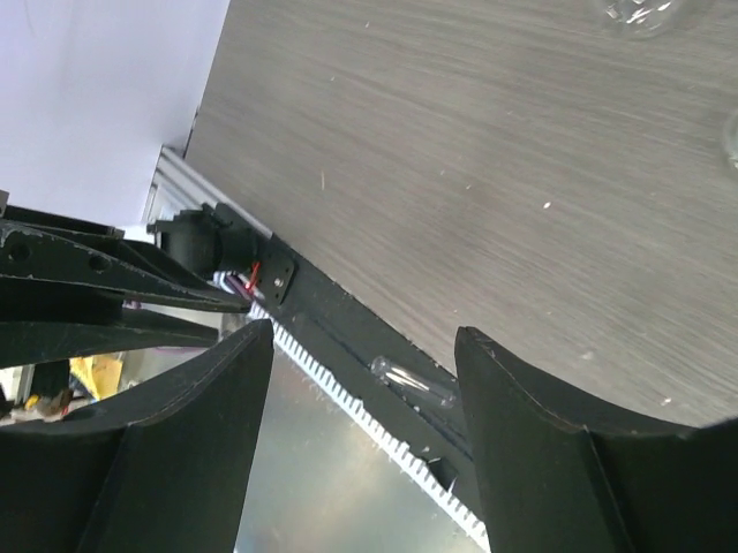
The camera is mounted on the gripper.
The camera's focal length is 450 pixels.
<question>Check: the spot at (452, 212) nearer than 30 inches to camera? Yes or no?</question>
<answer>Yes.</answer>
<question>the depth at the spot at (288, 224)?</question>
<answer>About 24.0 inches.</answer>
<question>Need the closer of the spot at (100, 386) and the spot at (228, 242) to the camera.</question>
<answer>The spot at (228, 242).</answer>
